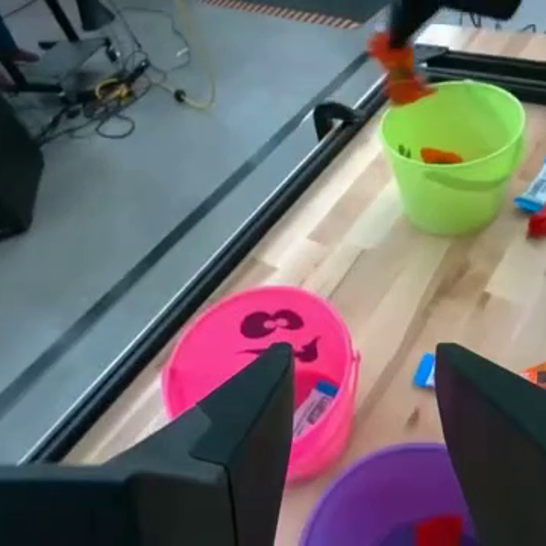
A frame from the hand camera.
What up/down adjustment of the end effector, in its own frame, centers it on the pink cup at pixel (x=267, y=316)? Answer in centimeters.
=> In the gripper's own frame, the vertical correction needed to align with the pink cup at pixel (x=267, y=316) is 12.5 centimeters down.
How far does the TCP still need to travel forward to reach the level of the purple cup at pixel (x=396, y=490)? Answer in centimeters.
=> 16.8 centimeters along the approach axis.
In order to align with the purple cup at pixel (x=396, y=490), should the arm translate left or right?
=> Right!
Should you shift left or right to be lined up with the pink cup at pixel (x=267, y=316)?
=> Left, judging by the image.
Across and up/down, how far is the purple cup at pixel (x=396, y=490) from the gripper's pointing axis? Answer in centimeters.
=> Move 4.1 centimeters to the right and 19.5 centimeters down.
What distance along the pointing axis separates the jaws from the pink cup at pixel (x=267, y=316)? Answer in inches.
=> 11.8 inches or so.
